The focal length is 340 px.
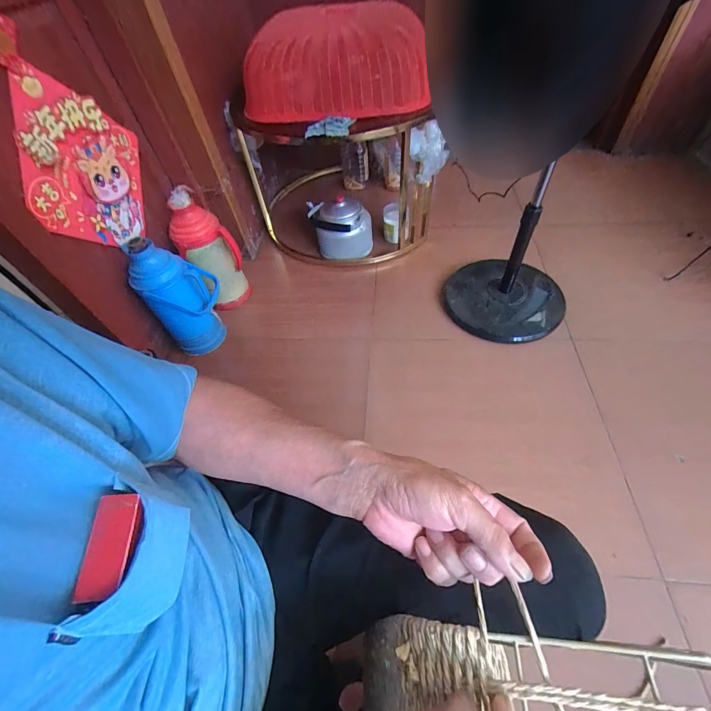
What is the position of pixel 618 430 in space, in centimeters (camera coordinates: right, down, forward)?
(63.5, 18.0, 81.2)

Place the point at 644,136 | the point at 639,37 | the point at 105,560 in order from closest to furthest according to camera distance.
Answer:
the point at 105,560, the point at 639,37, the point at 644,136

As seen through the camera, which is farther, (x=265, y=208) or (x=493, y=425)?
(x=265, y=208)

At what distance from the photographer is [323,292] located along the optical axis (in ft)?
4.005

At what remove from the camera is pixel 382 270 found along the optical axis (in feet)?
4.140

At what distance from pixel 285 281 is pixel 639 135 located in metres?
1.788

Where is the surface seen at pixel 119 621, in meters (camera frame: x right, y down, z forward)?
(-0.144, 0.162, 0.206)

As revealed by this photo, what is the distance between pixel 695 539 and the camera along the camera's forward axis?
0.685 metres

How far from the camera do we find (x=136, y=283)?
0.848 m

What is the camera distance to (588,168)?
1657 millimetres

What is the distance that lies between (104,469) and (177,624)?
0.143 meters

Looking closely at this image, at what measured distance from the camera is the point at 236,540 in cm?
33.1

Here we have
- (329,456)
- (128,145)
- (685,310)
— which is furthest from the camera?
(685,310)

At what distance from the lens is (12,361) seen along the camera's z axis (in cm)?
18.7

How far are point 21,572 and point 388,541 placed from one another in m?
0.232

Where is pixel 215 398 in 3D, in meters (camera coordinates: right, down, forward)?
(-0.141, 0.043, 0.339)

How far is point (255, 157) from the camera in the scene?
3.755ft

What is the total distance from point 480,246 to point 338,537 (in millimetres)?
1199

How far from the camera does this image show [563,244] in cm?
130.1

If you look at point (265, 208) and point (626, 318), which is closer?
point (626, 318)

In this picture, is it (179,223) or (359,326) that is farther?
(359,326)

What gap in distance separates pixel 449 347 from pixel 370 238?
51.3 centimetres

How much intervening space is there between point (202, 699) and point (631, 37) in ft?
6.519
